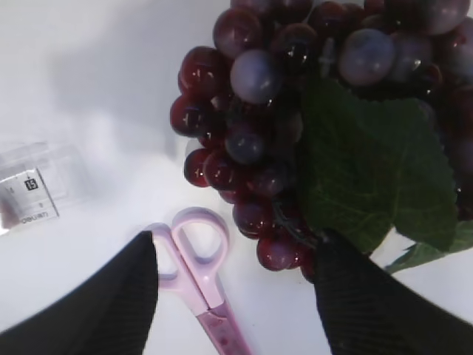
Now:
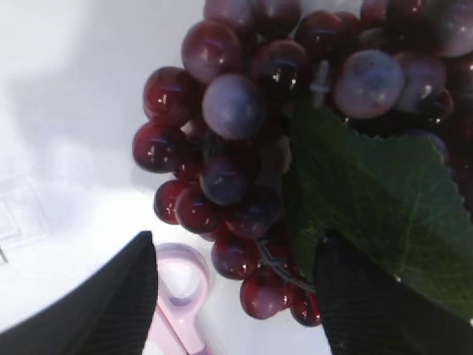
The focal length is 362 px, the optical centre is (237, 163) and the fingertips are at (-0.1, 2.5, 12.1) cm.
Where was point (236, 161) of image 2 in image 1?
[256, 126]
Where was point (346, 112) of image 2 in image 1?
[348, 79]
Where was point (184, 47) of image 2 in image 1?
[215, 30]
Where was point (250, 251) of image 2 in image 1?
[267, 209]
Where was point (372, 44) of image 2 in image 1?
[371, 26]
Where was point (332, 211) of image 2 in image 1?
[337, 168]
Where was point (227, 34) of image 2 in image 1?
[251, 19]
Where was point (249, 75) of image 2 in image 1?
[268, 51]
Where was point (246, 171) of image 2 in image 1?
[264, 135]
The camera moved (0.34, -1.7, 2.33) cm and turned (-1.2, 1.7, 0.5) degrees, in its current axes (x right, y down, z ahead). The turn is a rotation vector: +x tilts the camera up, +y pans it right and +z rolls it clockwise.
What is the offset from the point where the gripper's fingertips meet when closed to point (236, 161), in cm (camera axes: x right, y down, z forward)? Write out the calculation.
Match in image 1: (256, 126)
Lens distortion: small
Without the rotation = (256, 126) rotated by (1.2, -1.7, -0.5) degrees = (245, 118)
Disparity in y = 118 - 161 = -43 px
Pixels from centre = 118 - 163 = -45 px
Depth = (focal length × move down - pixels from centre × move ahead) / disparity = (362 × (-1.7) - (-45) × 2.33) / (-43) = (-615.4 - (-104.85)) / (-43) = -510.55 / (-43) = 11.9 cm
Right of the camera = (x - centre x) × depth / focal length = (236 - 237) × 11.9 / 362 = 0.0 cm
Down from the camera = (y - centre y) × depth / focal length = (161 - 163) × 11.9 / 362 = -0.1 cm
Offset = (right, down, depth) - fingertips = (0.0, -0.1, 11.9) - (-0.1, 2.5, 12.1) = (0.1, -2.6, -0.2) cm
Between the fingers? no
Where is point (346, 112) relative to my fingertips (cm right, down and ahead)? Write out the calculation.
Match in image 1: (348, 79)
Lens distortion: small
Without the rotation = (348, 79) rotated by (1.2, -1.7, -0.5) degrees = (336, 71)
Disparity in y = 71 - 112 = -41 px
Pixels from centre = 71 - 163 = -92 px
Depth = (focal length × move down - pixels from centre × move ahead) / disparity = (362 × (-1.7) - (-92) × 2.33) / (-41) = (-615.4 - (-214.36)) / (-41) = -401.04 / (-41) = 9.8 cm
Right of the camera = (x - centre x) × depth / focal length = (346 - 237) × 9.8 / 362 = 3.0 cm
Down from the camera = (y - centre y) × depth / focal length = (112 - 163) × 9.8 / 362 = -1.4 cm
Offset = (right, down, depth) - fingertips = (3.0, -1.4, 9.8) - (-0.1, 2.5, 12.1) = (3.1, -3.9, -2.3) cm
Between the fingers? no
